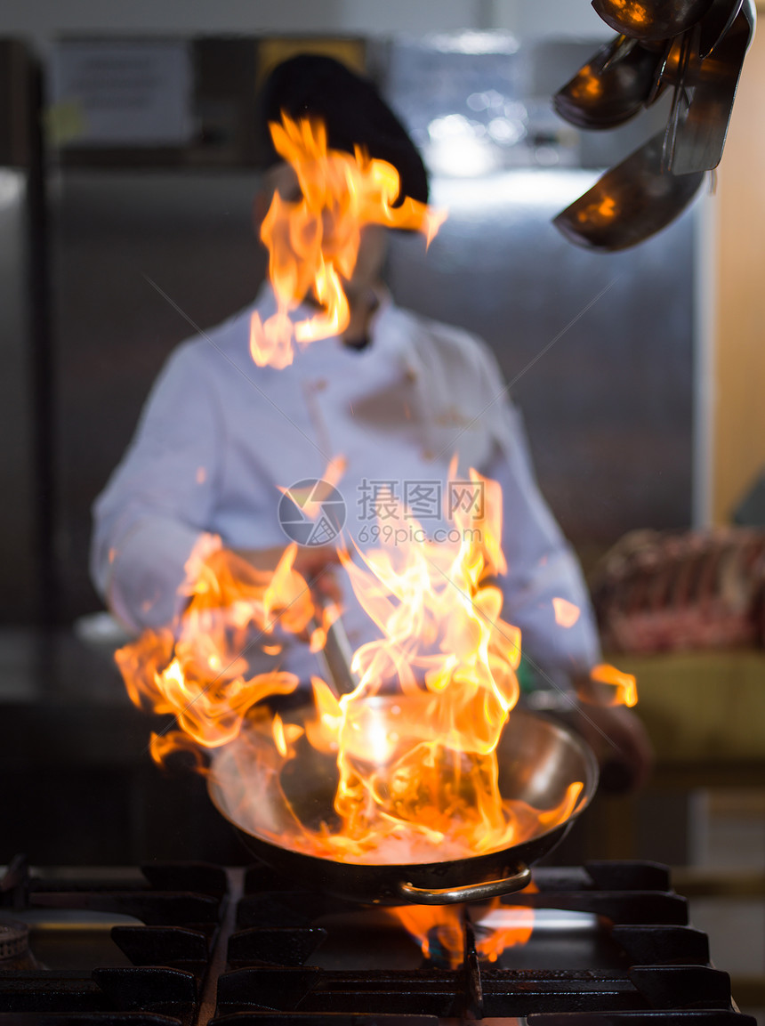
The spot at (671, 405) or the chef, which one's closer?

chef

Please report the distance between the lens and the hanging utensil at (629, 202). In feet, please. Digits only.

4.3

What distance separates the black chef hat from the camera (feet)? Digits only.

4.8

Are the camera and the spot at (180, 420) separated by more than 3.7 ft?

yes

